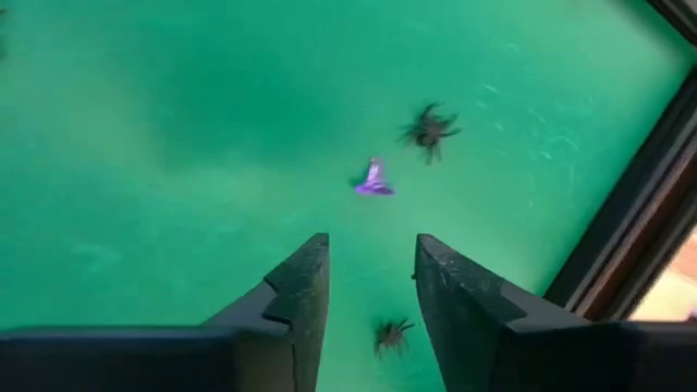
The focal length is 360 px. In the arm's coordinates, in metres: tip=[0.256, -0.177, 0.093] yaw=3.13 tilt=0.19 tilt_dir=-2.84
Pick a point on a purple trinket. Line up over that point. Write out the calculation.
Purple trinket: at (371, 178)
Where the gripper would land: (334, 175)
Error right in the image ≈ 0.022 m
Error up in the image ≈ -0.003 m
Image right, in the arm's axes = (cos(yaw), sin(yaw)) = (cos(3.13), sin(3.13)) = (-1.000, 0.012)
Image up, in the arm's axes = (-sin(yaw), cos(yaw)) = (-0.012, -1.000)
Move = error right * image right + error up * image up = 0.022 * (-1.000, 0.012) + (-0.003) * (-0.012, -1.000) = (-0.022, 0.003) m
Goal = tip + move = (0.256, -0.177) + (-0.022, 0.003) = (0.234, -0.174) m
Length of the move = sqrt((-0.022)^2 + 0.003^2) = 0.022 m
Lined up before the move (within 0.02 m)? 0.022 >= 0.02, so no
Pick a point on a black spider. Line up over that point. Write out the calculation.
Black spider: at (428, 129)
Where the gripper would land: (334, 175)
Error right in the image ≈ 0.055 m
Error up in the image ≈ 0.026 m
Image right, in the arm's axes = (cos(yaw), sin(yaw)) = (cos(3.13), sin(3.13)) = (-1.000, 0.012)
Image up, in the arm's axes = (-sin(yaw), cos(yaw)) = (-0.012, -1.000)
Move = error right * image right + error up * image up = 0.055 * (-1.000, 0.012) + 0.026 * (-0.012, -1.000) = (-0.055, -0.025) m
Goal = tip + move = (0.256, -0.177) + (-0.055, -0.025) = (0.201, -0.202) m
Length of the move = sqrt((-0.055)^2 + (-0.025)^2) = 0.060 m
Lined up before the move (within 0.02 m)? 0.060 >= 0.02, so no
